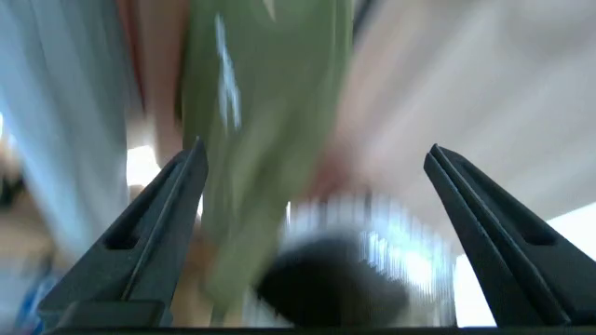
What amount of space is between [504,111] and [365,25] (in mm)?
359

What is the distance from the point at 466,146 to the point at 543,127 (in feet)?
0.492

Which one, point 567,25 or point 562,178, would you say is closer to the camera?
point 567,25

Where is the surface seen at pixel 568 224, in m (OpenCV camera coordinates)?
(0.725, 0.151, 0.791)

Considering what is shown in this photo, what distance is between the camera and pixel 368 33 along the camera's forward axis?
0.520 m

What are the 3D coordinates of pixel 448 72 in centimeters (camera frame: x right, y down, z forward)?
(28.7, -18.0, 56.2)

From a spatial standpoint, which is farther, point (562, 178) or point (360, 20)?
point (562, 178)

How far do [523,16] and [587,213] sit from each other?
23.65 inches

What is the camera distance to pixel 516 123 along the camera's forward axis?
0.640 m

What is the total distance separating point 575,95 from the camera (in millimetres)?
567

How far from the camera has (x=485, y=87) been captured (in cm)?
57.9

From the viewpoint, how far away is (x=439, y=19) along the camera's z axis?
0.480 meters

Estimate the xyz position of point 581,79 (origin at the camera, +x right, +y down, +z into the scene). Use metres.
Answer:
(0.518, -0.160, 0.540)

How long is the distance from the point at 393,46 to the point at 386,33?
32mm

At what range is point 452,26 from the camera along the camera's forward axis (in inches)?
19.21

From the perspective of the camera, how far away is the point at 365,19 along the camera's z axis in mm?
498

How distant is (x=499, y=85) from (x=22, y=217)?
125.0 cm

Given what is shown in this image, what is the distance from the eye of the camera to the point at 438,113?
2.134 ft

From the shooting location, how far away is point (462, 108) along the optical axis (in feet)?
2.065

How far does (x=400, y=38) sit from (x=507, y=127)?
340mm
